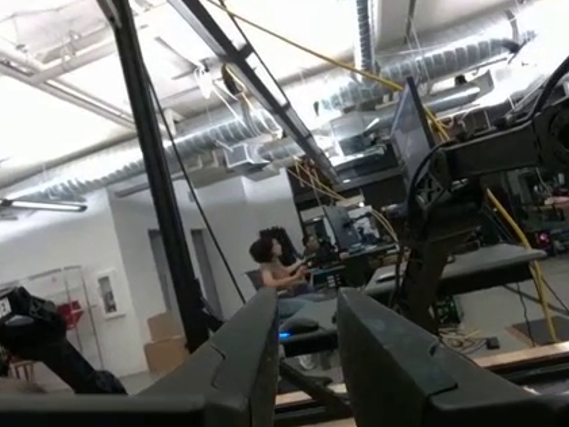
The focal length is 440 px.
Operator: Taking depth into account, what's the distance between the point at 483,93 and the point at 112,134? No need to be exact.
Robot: 3.5m
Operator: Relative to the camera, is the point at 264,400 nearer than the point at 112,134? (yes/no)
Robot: yes
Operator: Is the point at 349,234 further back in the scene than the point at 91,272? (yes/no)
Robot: no
